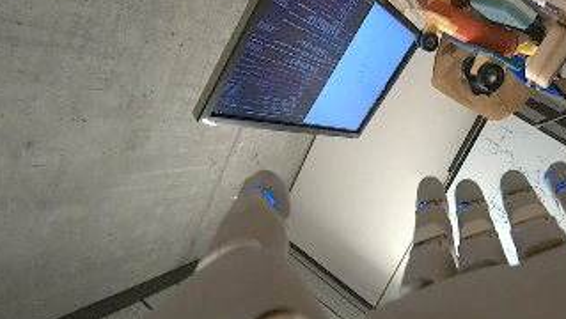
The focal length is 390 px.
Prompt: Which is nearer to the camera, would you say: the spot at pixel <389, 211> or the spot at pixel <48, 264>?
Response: The spot at pixel <48, 264> is closer to the camera.

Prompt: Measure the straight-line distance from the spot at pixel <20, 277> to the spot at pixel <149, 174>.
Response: Just about 0.46 m.

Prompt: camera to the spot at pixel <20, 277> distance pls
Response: The depth is 1.48 m.

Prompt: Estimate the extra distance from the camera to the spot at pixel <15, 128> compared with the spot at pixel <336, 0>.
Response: Around 0.41 m, I think.

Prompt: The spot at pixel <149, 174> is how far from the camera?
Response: The spot at pixel <149, 174> sits about 1.68 m away.

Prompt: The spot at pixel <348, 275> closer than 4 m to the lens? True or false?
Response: true

